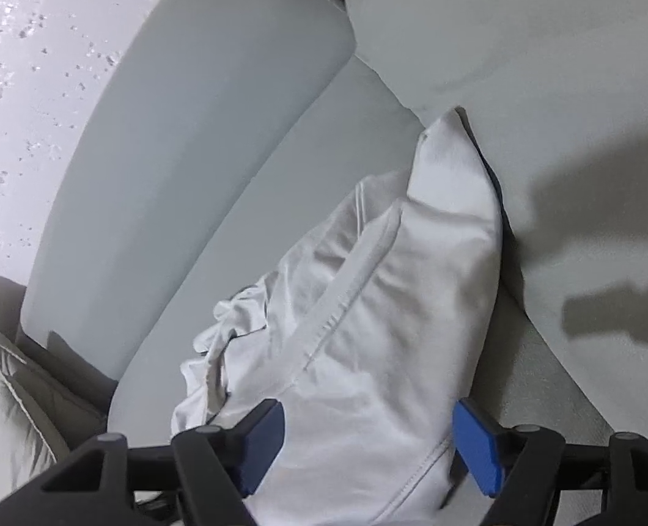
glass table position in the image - not visible
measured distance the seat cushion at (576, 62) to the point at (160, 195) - 0.59m
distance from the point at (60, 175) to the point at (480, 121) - 0.78m
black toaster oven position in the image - no black toaster oven in view
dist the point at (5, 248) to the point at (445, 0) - 0.95m
